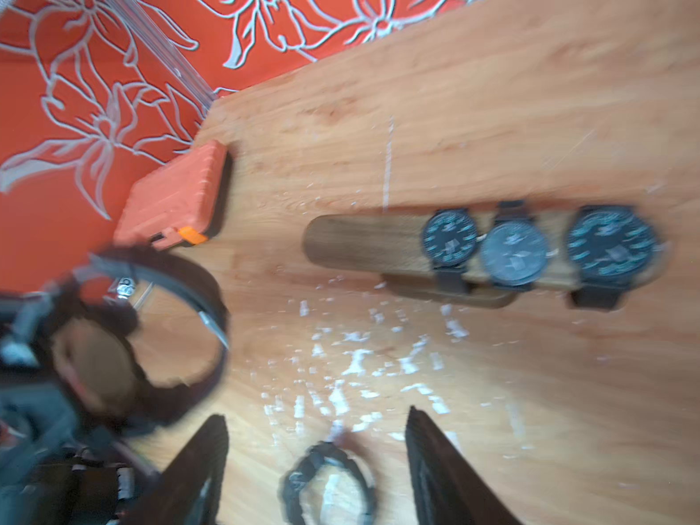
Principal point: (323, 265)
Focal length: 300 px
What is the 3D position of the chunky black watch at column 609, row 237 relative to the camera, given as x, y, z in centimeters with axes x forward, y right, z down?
(17.3, 17.0, -1.2)
